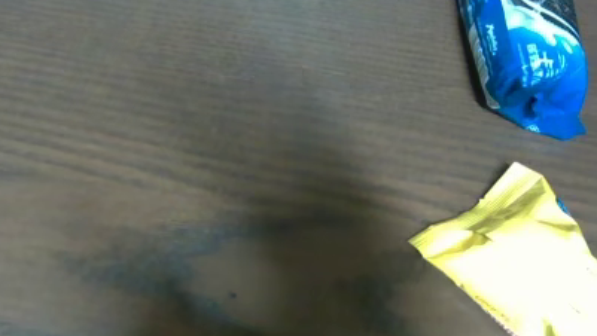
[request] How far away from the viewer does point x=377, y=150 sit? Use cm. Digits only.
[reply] 23.5
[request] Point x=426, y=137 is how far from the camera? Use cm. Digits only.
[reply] 24.2
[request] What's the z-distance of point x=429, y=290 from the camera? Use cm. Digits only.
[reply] 20.7
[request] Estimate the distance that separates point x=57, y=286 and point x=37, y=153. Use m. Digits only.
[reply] 0.064
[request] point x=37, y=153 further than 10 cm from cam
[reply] Yes
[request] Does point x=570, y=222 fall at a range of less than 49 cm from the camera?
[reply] Yes
